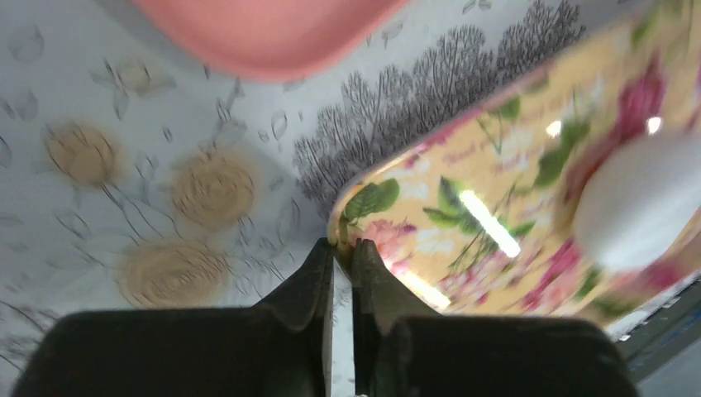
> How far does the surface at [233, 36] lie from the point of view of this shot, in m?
0.100
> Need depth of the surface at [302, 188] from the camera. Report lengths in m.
0.136
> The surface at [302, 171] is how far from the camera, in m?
0.132
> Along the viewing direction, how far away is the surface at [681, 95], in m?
0.167
